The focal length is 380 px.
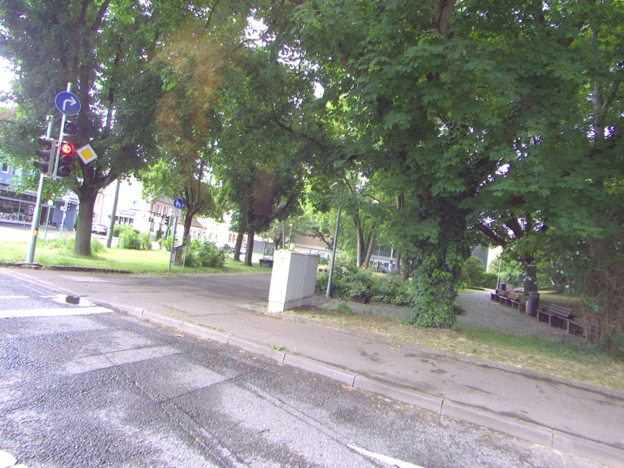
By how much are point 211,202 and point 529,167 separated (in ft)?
95.0

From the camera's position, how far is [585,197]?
6.61 metres

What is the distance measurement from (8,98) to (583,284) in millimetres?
18719

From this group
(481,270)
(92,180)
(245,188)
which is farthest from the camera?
(481,270)

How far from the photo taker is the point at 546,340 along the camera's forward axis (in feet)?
32.0

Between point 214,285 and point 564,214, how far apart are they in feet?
34.7

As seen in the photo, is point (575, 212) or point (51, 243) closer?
point (575, 212)

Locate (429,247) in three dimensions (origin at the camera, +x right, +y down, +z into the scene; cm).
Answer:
(263, 30, 867)

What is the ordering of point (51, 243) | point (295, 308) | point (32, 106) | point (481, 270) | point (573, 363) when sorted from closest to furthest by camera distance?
point (573, 363)
point (295, 308)
point (32, 106)
point (51, 243)
point (481, 270)

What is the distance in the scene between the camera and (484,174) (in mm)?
8245

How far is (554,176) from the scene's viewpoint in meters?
6.17

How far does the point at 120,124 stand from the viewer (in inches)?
463

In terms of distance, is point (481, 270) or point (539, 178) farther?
point (481, 270)

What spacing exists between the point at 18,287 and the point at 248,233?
20.1 metres

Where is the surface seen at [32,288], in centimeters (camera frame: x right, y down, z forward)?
(-580, 108, 791)

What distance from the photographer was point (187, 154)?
12.8m

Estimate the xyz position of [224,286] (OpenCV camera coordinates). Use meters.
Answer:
(-3.10, 1.79, 13.55)

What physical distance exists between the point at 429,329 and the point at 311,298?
319 centimetres

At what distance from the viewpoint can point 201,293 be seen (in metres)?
10.7

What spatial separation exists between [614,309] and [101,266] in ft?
47.2

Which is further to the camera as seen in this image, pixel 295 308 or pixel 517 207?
pixel 295 308

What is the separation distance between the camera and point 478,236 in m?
31.8

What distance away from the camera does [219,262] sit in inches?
875
